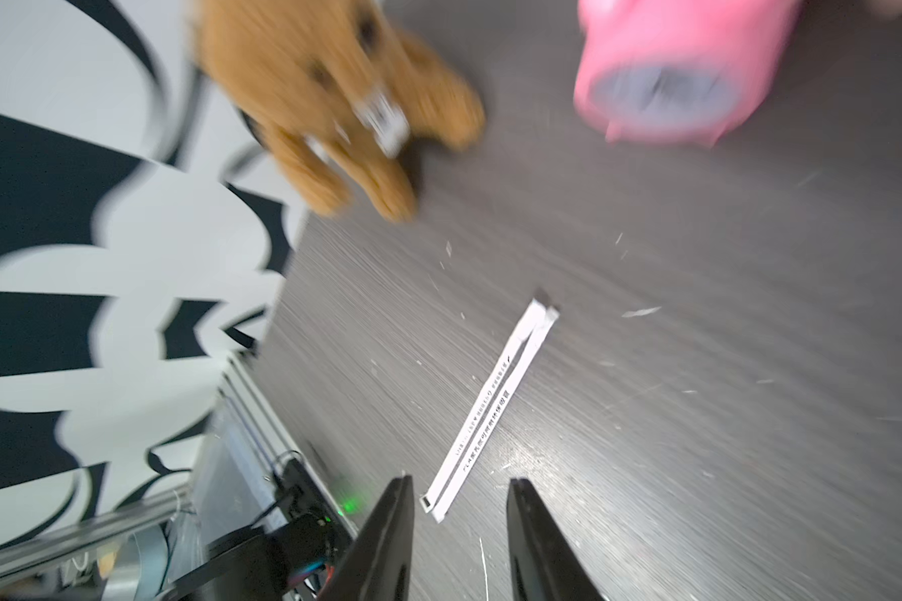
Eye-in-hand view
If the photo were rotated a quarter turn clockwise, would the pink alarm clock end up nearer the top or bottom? Bottom.
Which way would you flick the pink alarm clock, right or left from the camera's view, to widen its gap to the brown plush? Right.
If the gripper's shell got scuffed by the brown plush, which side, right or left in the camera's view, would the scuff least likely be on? Right.
